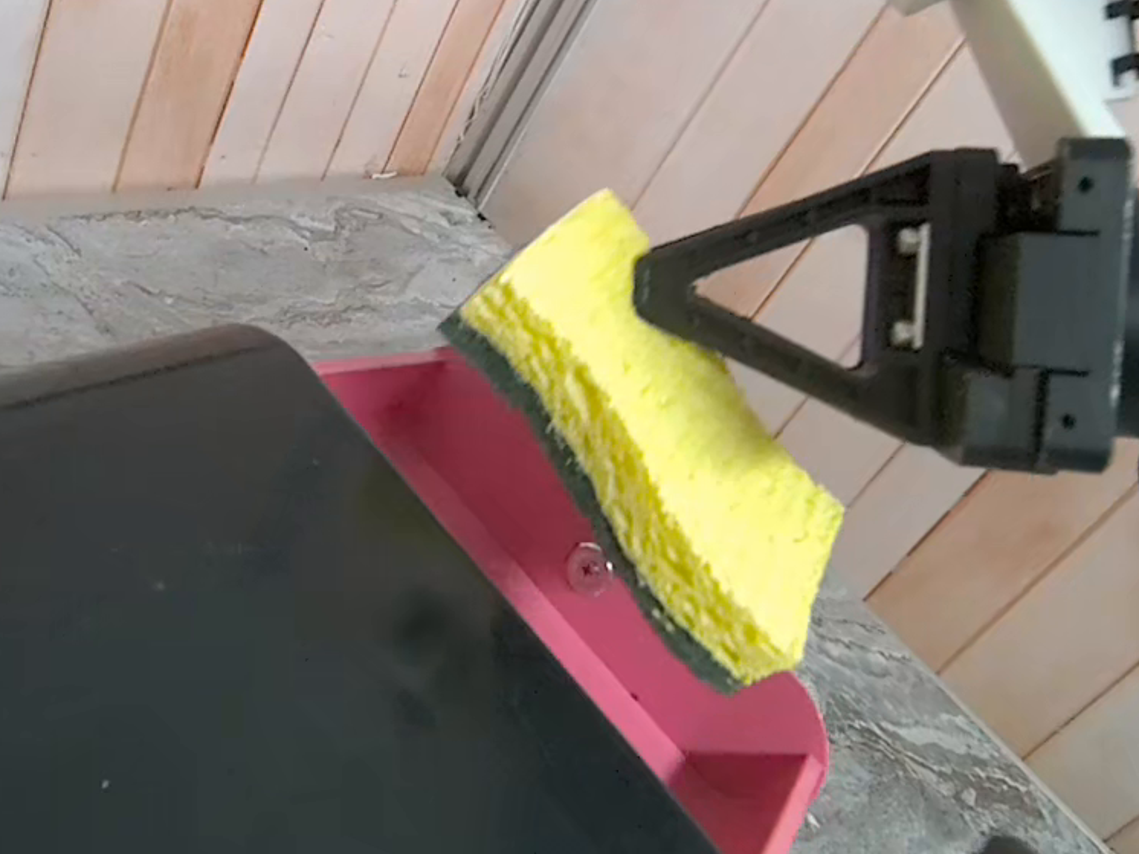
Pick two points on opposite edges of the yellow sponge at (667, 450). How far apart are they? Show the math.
Actual span ≈ 10.7 cm
Opposite edges: (523, 251), (805, 640)
Span in pixels = √((805 - 523)² + (640 - 251)²) = 480 px
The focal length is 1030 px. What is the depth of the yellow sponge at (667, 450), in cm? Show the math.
Distance = focal length · actual span / span in pixels = 1030 · 10.7 / 480 = 23.0 cm
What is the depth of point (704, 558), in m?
0.233
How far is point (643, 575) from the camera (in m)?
0.247
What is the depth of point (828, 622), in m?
0.623
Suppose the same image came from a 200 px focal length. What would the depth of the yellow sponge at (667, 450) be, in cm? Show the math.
Distance = focal length · actual span / span in pixels = 200 · 10.7 / 480 = 4.5 cm
